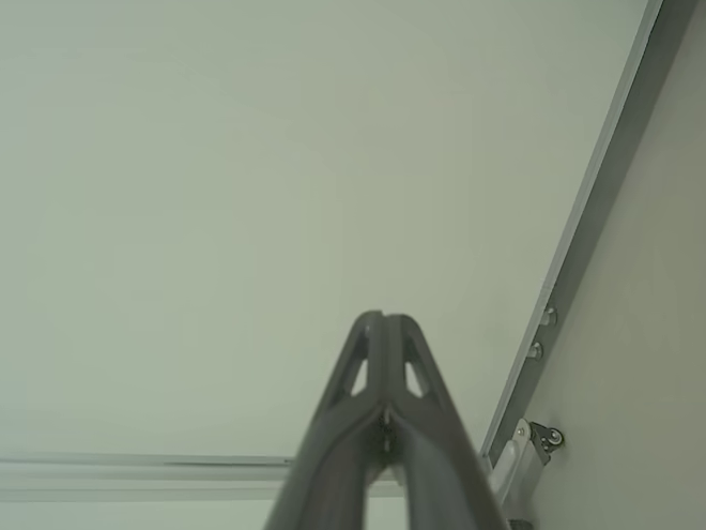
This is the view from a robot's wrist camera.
From the camera's viewpoint, the farther of the spot at (374, 72) and the spot at (292, 272) is the spot at (292, 272).
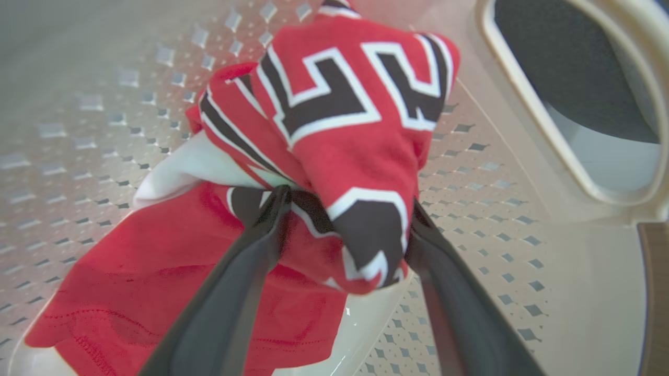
From the camera's viewpoint, the farther of the spot at (544, 27) and the spot at (122, 244) is the spot at (544, 27).
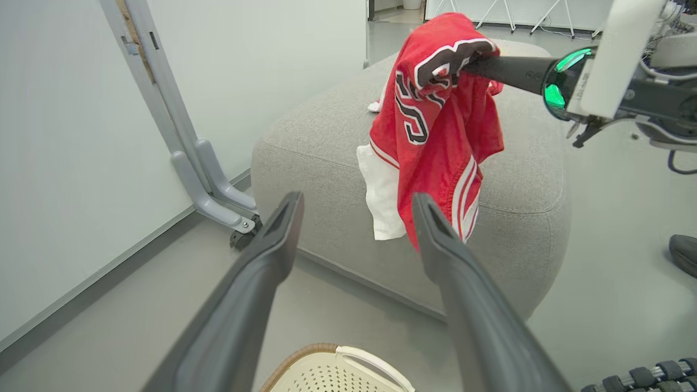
From the camera's viewpoint, the farther of the spot at (267, 249) and the seat @ (322, 133) is the seat @ (322, 133).
